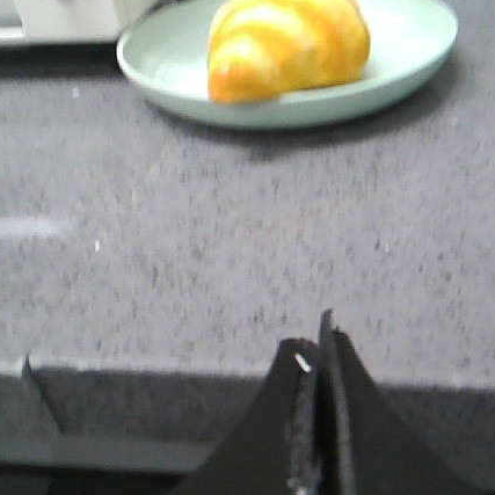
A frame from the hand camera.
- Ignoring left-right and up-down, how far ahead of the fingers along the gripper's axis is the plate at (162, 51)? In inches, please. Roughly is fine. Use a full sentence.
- Counting only the direction the gripper points, the plate at (162, 51) is ahead of the jaw tips by 11 inches.
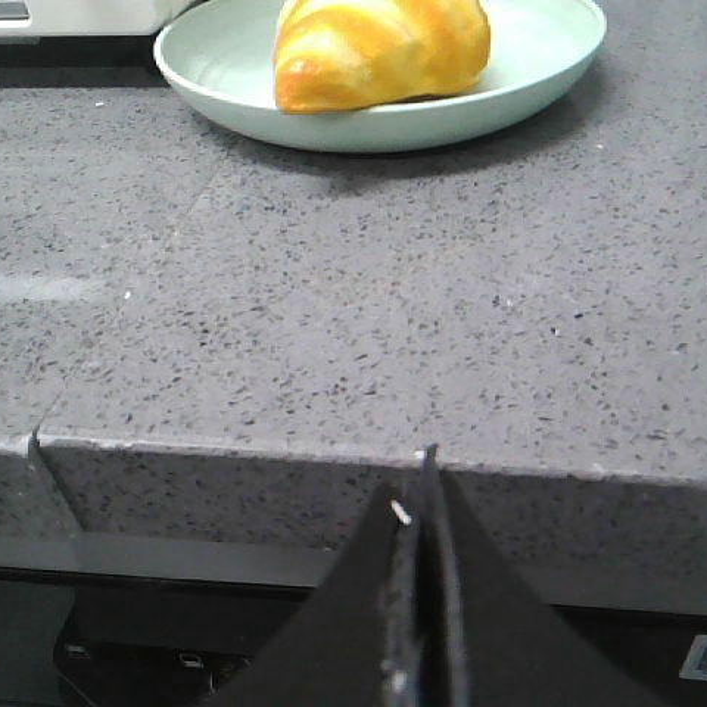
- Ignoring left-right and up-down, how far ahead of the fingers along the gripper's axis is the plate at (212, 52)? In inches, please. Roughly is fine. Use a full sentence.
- Counting only the direction the gripper points, the plate at (212, 52) is ahead of the jaw tips by 11 inches.
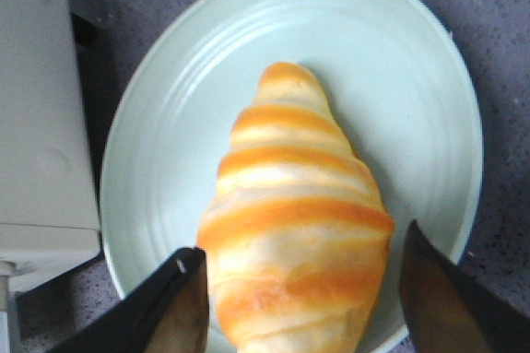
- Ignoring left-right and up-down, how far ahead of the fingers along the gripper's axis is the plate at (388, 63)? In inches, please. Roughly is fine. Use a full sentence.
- Counting only the direction the gripper points, the plate at (388, 63) is ahead of the jaw tips by 4 inches.
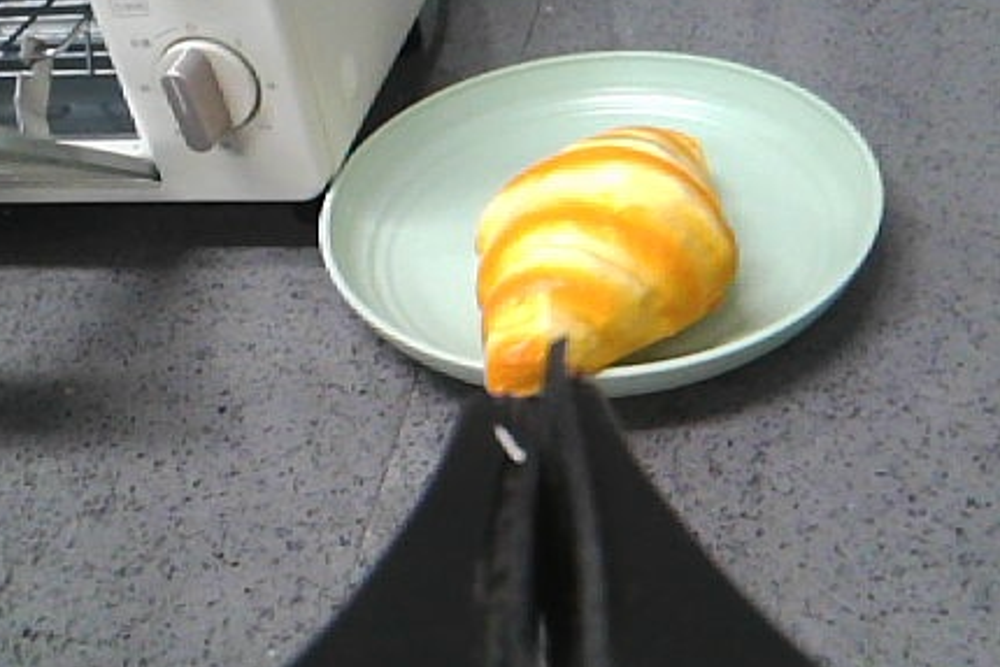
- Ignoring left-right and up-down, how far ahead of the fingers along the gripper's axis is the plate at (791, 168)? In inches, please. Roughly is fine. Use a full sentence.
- Counting only the direction the gripper points, the plate at (791, 168) is ahead of the jaw tips by 12 inches.
